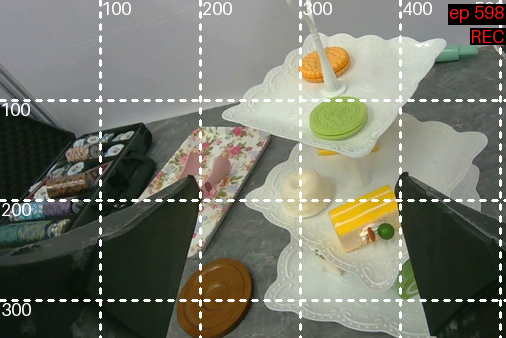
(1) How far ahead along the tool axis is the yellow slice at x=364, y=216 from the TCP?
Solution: Around 6.7 centimetres
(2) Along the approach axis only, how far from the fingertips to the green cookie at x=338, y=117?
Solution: Around 10.0 centimetres
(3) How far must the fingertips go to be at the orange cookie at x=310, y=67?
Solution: Around 19.4 centimetres
